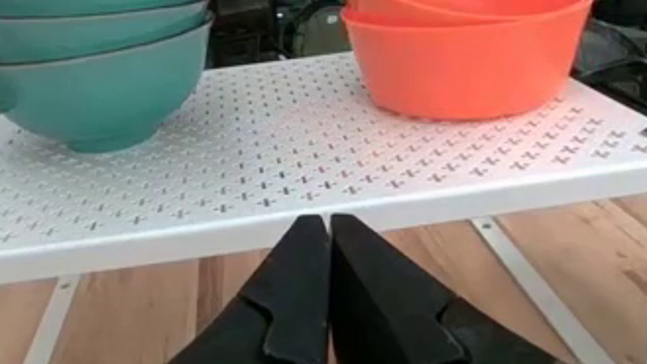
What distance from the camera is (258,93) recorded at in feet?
1.27

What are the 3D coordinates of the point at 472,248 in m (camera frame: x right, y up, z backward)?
(0.105, -0.047, -0.471)

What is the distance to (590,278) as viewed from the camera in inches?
16.77

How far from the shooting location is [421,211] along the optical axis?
0.24 m

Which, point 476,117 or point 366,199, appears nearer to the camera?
point 366,199

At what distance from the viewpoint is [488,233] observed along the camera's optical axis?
0.49 m

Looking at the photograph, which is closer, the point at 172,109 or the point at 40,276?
the point at 40,276

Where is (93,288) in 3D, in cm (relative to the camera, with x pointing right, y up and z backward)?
(-16.7, -7.7, -45.5)

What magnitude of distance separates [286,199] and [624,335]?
23.3cm

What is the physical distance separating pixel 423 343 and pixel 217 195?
196mm

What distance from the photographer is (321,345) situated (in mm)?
65

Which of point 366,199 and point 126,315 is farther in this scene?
point 126,315

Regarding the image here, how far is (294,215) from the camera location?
0.767 ft

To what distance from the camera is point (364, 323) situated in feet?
0.26

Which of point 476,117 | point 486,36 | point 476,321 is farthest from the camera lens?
point 476,117

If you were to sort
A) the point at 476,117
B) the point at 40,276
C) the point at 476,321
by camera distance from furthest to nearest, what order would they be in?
the point at 476,117 → the point at 40,276 → the point at 476,321

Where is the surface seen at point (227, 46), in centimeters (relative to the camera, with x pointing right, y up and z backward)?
(-10.9, 15.3, -70.2)

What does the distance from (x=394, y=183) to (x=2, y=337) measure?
0.30m

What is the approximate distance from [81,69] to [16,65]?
26mm

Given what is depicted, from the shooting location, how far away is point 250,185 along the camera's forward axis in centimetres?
25.9

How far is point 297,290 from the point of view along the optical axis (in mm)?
76

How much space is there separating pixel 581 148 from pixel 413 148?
6.6 centimetres

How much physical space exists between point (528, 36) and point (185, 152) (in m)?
0.16
